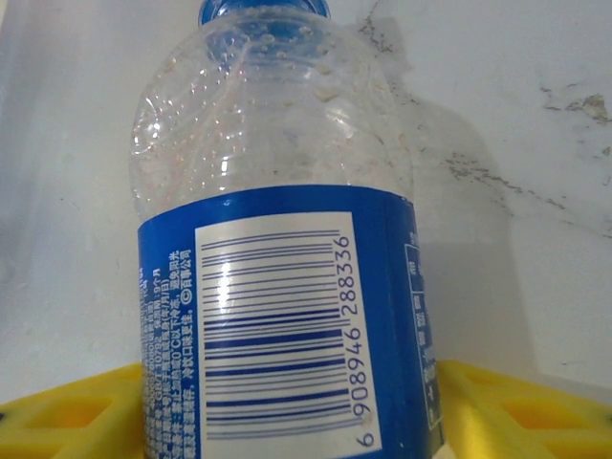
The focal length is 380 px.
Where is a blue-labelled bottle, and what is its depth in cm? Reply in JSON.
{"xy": [285, 320], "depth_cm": 5.4}
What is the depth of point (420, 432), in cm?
6.1
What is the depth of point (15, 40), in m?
0.166
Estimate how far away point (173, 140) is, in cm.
7.0
